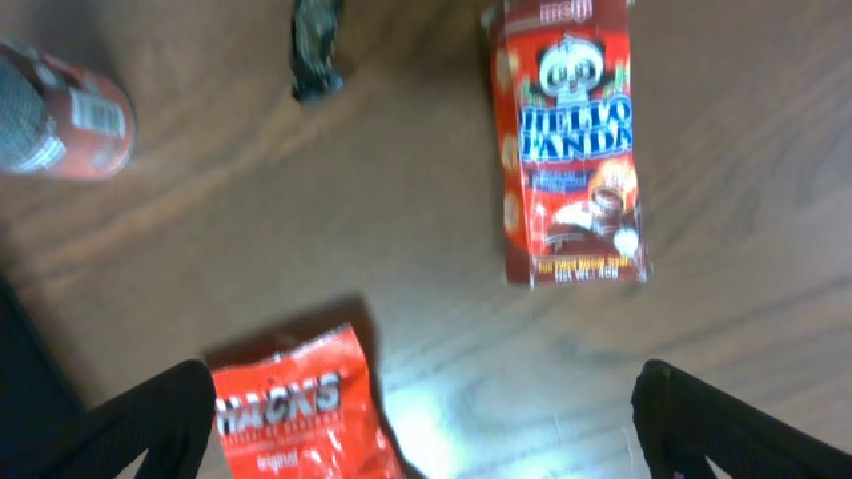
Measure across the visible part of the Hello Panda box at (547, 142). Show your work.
Real size ≈ 6.4 cm
Opposite edges: (498, 146), (632, 136)
Apparent size = √((632 − 498)² + (146 − 136)²) = 134 px
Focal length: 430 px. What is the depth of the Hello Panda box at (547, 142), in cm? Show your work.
Distance = focal length × real size / apparent size = 430 × 6.4 / 134 = 20.5 cm
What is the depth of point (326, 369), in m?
0.25
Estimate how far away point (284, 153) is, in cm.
26.7
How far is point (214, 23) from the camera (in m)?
0.27
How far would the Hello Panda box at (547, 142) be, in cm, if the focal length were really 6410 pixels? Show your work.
Distance = focal length × real size / apparent size = 6410 × 6.4 / 134 = 306.1 cm
